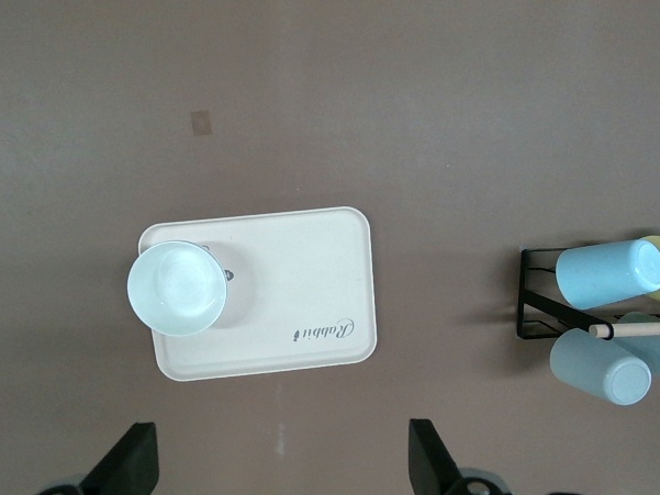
<question>Please state the horizontal and vertical adjustment that aligns the gripper's axis with the light blue cup at (597, 274). Answer in a sentence.</question>
<answer>Slide 12.8 in to the right and 1.1 in up.</answer>
<question>If the hand keeps moving straight where it points, how far until the fingertips are level with the light blue cup at (597, 274)? Tell me briefly.</question>
<answer>About 12.1 in along the axis.</answer>
